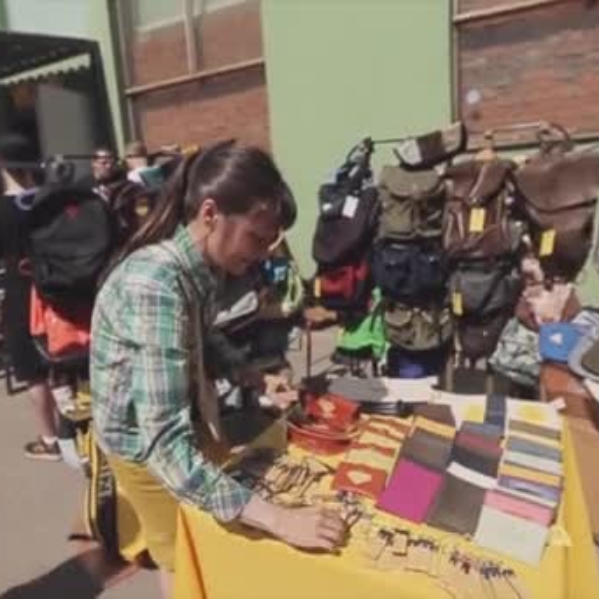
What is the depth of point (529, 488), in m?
1.229
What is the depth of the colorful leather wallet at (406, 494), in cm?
124.3
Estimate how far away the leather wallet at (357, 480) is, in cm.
130.0
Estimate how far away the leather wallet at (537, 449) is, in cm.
135.8
